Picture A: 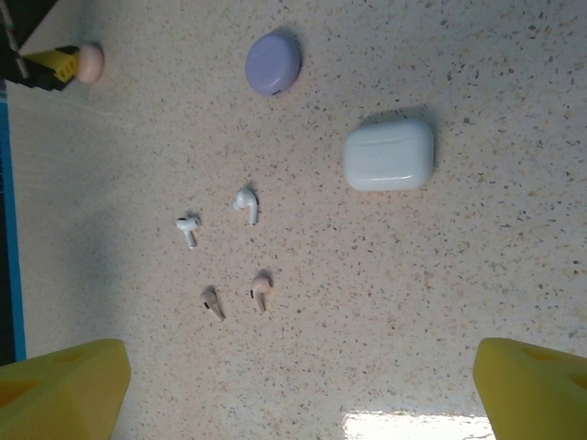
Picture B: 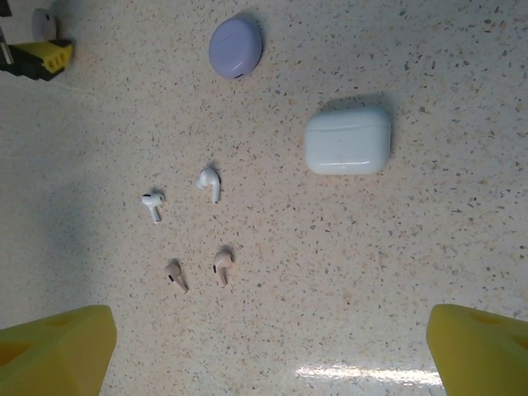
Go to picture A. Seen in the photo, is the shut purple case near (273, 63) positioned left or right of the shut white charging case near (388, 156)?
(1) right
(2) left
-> 2
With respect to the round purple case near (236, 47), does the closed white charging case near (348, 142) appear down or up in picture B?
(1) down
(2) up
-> 1
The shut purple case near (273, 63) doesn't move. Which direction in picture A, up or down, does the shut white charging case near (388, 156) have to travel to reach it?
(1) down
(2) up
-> 2
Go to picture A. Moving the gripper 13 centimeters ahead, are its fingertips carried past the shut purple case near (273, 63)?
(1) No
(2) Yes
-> 1
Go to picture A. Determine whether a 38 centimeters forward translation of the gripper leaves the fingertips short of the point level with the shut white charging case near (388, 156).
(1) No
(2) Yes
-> 1
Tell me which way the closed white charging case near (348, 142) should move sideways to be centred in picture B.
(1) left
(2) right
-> 1
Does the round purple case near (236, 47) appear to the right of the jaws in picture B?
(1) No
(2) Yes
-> 1
